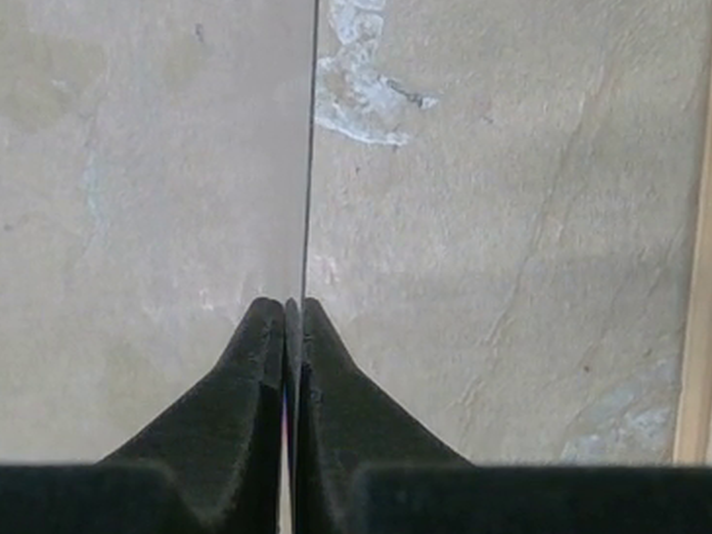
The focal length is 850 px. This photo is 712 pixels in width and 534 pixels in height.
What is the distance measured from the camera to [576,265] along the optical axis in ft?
0.657

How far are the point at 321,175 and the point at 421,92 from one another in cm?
3.3

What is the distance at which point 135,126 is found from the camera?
22.0cm

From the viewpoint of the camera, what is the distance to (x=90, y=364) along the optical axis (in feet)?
0.862

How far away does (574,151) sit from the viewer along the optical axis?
0.189m

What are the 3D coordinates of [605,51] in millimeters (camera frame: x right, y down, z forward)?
(51, -45, 178)

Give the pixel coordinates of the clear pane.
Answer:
(38, 98)

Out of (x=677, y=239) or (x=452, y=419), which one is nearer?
(x=677, y=239)

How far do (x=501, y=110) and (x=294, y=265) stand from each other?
2.69 inches

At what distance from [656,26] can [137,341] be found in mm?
164

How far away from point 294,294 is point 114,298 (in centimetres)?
5.8

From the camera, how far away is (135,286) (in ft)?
0.798

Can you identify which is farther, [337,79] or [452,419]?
[452,419]

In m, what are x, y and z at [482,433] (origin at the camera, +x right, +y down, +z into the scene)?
(0.032, 0.043, 0.228)

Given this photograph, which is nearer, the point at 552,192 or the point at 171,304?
the point at 552,192

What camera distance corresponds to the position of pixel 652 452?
0.215m

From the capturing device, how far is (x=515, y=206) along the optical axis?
199mm

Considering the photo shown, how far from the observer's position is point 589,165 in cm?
18.9
